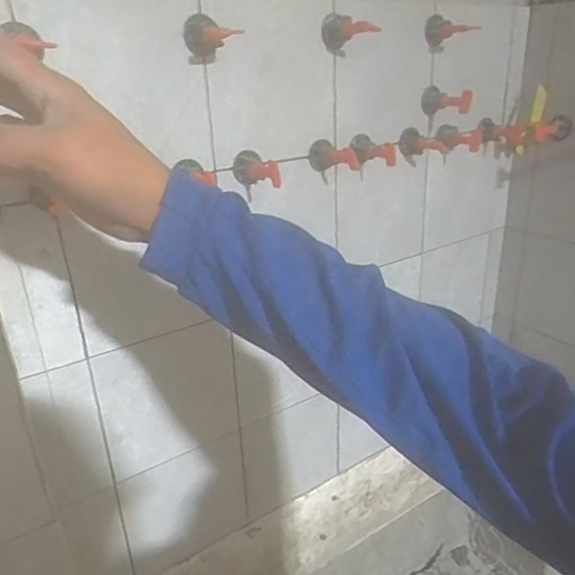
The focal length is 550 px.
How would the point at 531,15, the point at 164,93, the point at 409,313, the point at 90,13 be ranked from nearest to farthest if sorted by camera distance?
the point at 409,313 < the point at 90,13 < the point at 164,93 < the point at 531,15

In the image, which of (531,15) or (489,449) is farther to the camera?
(531,15)

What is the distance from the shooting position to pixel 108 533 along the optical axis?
0.57 metres

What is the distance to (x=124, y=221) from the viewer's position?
315 mm

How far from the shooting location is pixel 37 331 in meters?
0.47

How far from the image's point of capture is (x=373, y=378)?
30.9cm

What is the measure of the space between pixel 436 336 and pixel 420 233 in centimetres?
43.2

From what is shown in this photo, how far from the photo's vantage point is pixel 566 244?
2.517 feet

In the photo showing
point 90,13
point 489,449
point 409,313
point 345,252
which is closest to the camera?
point 489,449

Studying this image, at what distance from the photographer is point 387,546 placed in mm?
940

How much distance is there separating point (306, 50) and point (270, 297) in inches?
13.31

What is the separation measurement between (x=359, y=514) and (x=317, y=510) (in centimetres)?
9.7

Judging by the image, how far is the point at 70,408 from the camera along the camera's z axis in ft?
1.67

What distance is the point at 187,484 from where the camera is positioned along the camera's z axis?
621 mm

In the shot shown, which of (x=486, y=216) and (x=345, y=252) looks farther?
(x=486, y=216)

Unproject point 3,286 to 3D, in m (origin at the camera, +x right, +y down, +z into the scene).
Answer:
(-0.228, -0.001, 0.441)

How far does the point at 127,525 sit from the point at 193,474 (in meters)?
0.09

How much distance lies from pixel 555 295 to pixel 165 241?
0.67m

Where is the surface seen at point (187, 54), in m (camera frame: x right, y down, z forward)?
(-0.087, -0.201, 0.481)

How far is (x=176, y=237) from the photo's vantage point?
1.033 ft

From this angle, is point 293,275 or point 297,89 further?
point 297,89

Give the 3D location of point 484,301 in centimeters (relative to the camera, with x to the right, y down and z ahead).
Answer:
(31.5, 2.2, 87.1)

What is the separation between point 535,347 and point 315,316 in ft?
2.14
